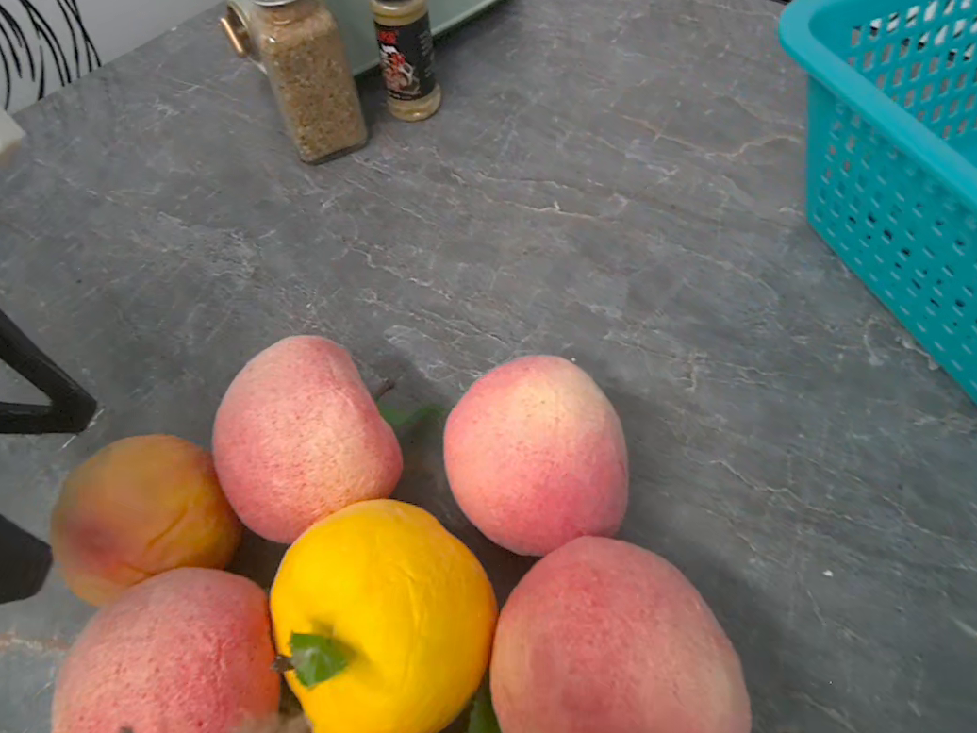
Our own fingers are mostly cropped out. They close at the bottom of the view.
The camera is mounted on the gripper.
Operator: does the gripper's pointing line pass within 1 inch of the blushed peach at (534,438)
(Y/N)
Robot: N
Operator: does the gripper's pointing line pass within 2 inches of the pink-orange peach at (621,697)
(Y/N)
Robot: N
Operator: Tell me how much farther the gripper must advance to line up with the blushed peach at (534,438). Answer in inches. Tell me briefly.
Robot: 5.0 inches ahead.
